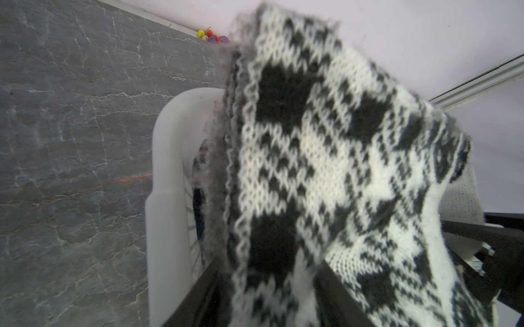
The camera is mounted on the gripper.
Prompt: How much up-down offset separates the grey fuzzy knit scarf at <339, 167> from the TCP's approach line in the tool frame? Measure in inches.
Response: up: 2.1 inches

Prompt: Does the grey fuzzy knit scarf at <339, 167> lie left or right of the jaws?
Response: right

